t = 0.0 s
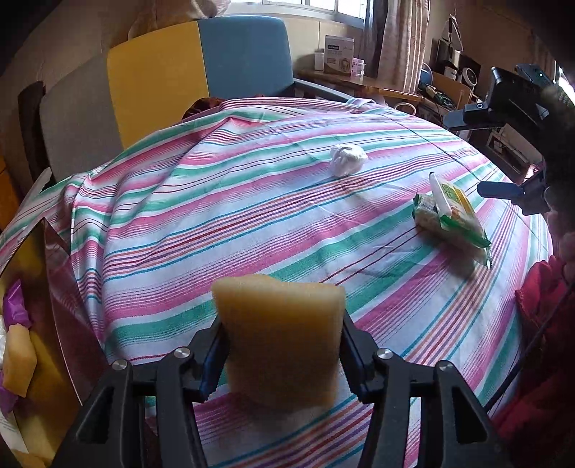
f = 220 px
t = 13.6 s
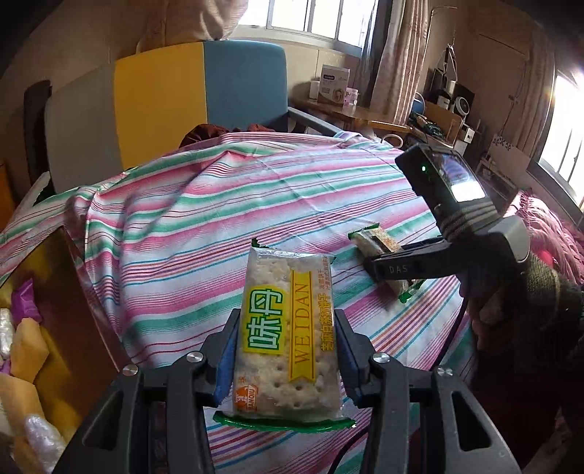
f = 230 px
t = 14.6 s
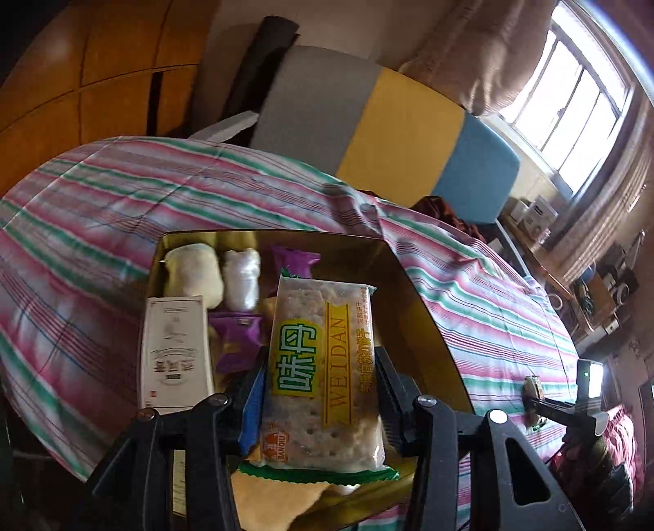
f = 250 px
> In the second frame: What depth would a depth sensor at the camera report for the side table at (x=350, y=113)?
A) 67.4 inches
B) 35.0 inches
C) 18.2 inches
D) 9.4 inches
B) 35.0 inches
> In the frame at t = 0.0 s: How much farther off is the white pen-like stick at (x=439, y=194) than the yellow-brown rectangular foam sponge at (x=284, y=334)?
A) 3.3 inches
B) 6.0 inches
A) 3.3 inches
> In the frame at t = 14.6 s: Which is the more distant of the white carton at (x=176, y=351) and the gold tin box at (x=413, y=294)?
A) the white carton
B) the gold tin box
B) the gold tin box
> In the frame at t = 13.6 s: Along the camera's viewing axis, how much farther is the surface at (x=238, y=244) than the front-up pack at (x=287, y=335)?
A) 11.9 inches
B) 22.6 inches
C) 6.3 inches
C) 6.3 inches
